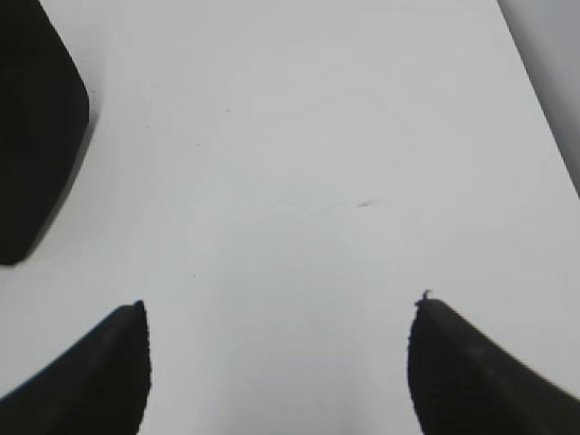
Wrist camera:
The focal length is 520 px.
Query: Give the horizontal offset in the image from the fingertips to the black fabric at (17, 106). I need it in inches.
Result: 6.8 left
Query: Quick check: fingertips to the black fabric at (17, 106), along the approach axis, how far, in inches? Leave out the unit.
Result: 10.4
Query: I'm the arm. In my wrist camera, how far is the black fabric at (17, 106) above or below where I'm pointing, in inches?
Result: 0.2 up
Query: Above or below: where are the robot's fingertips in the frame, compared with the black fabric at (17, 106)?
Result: below
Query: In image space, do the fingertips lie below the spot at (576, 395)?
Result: no
